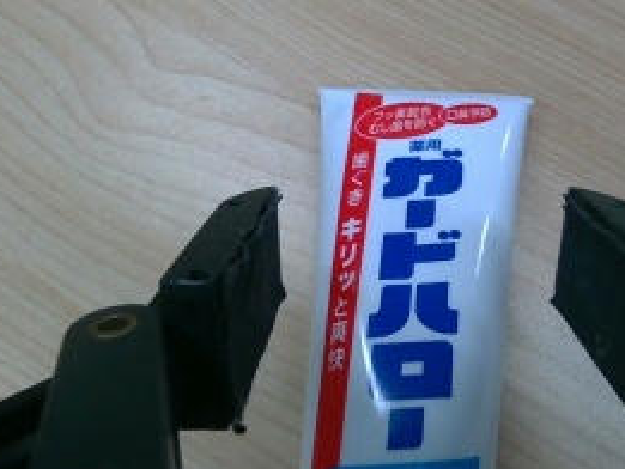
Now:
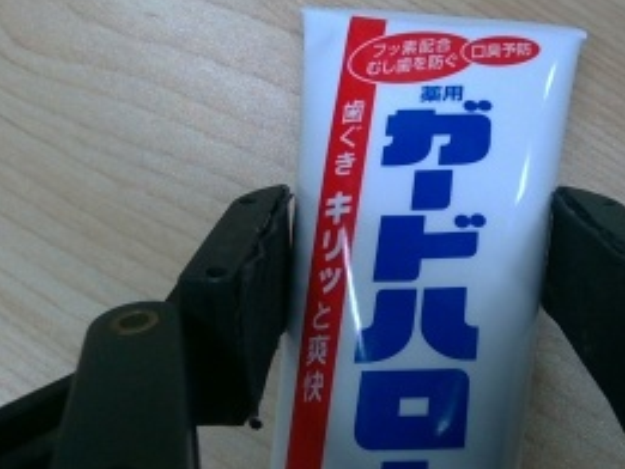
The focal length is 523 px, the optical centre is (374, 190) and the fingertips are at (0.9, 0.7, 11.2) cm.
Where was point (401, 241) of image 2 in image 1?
[399, 251]
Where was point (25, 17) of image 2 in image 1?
[106, 102]
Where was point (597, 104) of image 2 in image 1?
[548, 152]
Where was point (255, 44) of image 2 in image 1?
[282, 116]
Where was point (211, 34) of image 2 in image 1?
[249, 110]
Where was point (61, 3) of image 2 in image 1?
[134, 91]
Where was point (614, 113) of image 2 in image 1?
[561, 159]
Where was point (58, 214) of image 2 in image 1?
[129, 250]
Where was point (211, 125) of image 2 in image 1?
[250, 178]
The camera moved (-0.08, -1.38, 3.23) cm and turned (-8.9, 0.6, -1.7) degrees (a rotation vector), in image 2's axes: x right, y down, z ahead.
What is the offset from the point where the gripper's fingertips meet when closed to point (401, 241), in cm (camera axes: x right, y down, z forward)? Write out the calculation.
Same point in image 1: (399, 251)
Lens distortion: small
Corrected for the turn = (399, 251) rotated by (8.9, -0.6, 1.7) degrees = (393, 170)
Disparity in y = 170 − 241 = -71 px
Pixels from centre = 170 − 190 = -20 px
Depth = (focal length × move down − pixels from centre × move ahead) ÷ disparity = (523 × (-1.38) − (-20) × 3.23) ÷ (-71) = (-721.74 − (-64.6)) ÷ (-71) = -657.14 ÷ (-71) = 9.3 cm
Right of the camera = (x − centre x) × depth ÷ focal length = (401 − 374) × 9.3 ÷ 523 = 0.5 cm
Down from the camera = (y − centre y) × depth ÷ focal length = (241 − 190) × 9.3 ÷ 523 = 0.9 cm
Offset = (right, down, depth) − fingertips = (0.5, 0.9, 9.3) − (0.9, 0.7, 11.2) = (-0.4, 0.2, -1.9) cm
If I closed now, would that point be between the fingertips? yes
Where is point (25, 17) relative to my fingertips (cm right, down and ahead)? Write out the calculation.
Same point in image 1: (106, 102)
Lens distortion: small
Corrected for the turn = (106, 102) rotated by (8.9, -0.6, 1.7) degrees = (92, 6)
Disparity in x = 92 − 25 = 67 px
Pixels from centre = 92 − 374 = -282 px
Depth = (focal length × move right − pixels from centre × move ahead) ÷ disparity = (523 × (-0.08) − (-282) × 3.23) ÷ 67 = (-41.84 − (-910.86)) ÷ 67 = 869.02 ÷ 67 = 13.0 cm
Right of the camera ≈ -8.8 cm
Down from the camera ≈ -4.4 cm
Offset = (right, down, depth) − fingertips = (-8.8, -4.4, 13.0) − (0.9, 0.7, 11.2) = (-9.7, -5.1, 1.8) cm
If I closed now, would that point be between the fingertips? no
